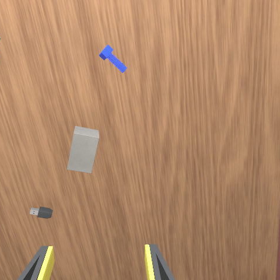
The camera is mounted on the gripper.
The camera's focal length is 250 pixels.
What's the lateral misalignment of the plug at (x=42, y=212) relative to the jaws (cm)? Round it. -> left: 10 cm
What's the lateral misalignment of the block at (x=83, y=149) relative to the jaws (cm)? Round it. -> left: 4 cm
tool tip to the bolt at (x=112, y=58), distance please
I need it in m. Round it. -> 0.25 m
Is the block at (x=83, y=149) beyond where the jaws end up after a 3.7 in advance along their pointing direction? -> yes
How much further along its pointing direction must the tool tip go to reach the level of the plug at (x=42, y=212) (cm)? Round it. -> 21 cm
